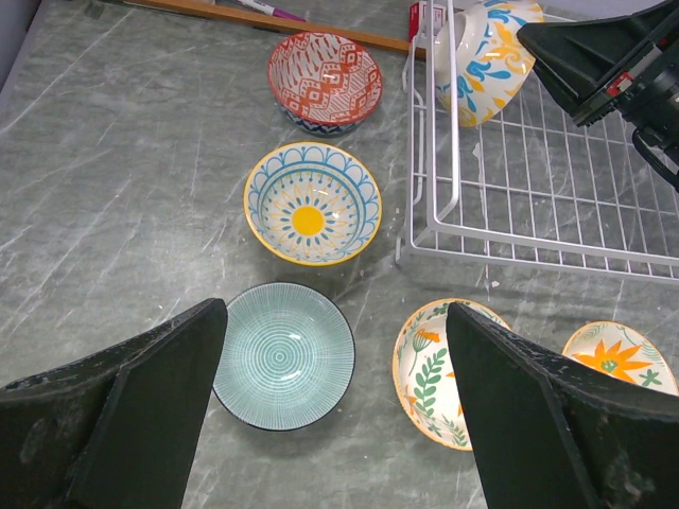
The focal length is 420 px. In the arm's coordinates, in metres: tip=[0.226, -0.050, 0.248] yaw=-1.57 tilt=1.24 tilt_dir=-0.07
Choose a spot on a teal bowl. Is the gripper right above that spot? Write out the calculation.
Teal bowl: at (289, 354)
Where the gripper would land: (290, 370)
Error right in the image ≈ -0.001 m
Error up in the image ≈ 0.013 m
Image right, in the arm's axes = (cos(yaw), sin(yaw)) = (cos(-1.57), sin(-1.57)) = (0.001, -1.000)
Image up, in the arm's axes = (-sin(yaw), cos(yaw)) = (1.000, 0.001)
Move = error right × image right + error up × image up = -0.001 × (0.001, -1.000) + 0.013 × (1.000, 0.001) = (0.013, 0.001) m
New position = tip + move = (0.226, -0.050) + (0.013, 0.001) = (0.239, -0.049) m
Length of the move = √(0.013² + 0.001²) = 0.013 m
Lined up (within 0.02 m)? 0.013 < 0.02, so yes
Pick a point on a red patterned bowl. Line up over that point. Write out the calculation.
Red patterned bowl: at (324, 79)
Where the gripper would land: (290, 370)
Error right in the image ≈ 0.022 m
Error up in the image ≈ 0.315 m
Image right, in the arm's axes = (cos(yaw), sin(yaw)) = (cos(-1.57), sin(-1.57)) = (0.001, -1.000)
Image up, in the arm's axes = (-sin(yaw), cos(yaw)) = (1.000, 0.001)
Move = error right × image right + error up × image up = 0.022 × (0.001, -1.000) + 0.315 × (1.000, 0.001) = (0.315, -0.022) m
New position = tip + move = (0.226, -0.050) + (0.315, -0.022) = (0.541, -0.072) m
Length of the move = √(0.315² + (-0.022)²) = 0.316 m
Already lined up (within 0.02 m)? 0.316 ≥ 0.02, so no
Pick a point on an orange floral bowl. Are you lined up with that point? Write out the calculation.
Orange floral bowl: at (609, 347)
Where the gripper would land: (290, 370)
Error right in the image ≈ 0.310 m
Error up in the image ≈ 0.027 m
Image right, in the arm's axes = (cos(yaw), sin(yaw)) = (cos(-1.57), sin(-1.57)) = (0.001, -1.000)
Image up, in the arm's axes = (-sin(yaw), cos(yaw)) = (1.000, 0.001)
Move = error right × image right + error up × image up = 0.310 × (0.001, -1.000) + 0.027 × (1.000, 0.001) = (0.027, -0.310) m
New position = tip + move = (0.226, -0.050) + (0.027, -0.310) = (0.253, -0.360) m
Length of the move = √(0.027² + (-0.310)²) = 0.311 m
Lined up (within 0.02 m)? 0.311 ≥ 0.02, so no
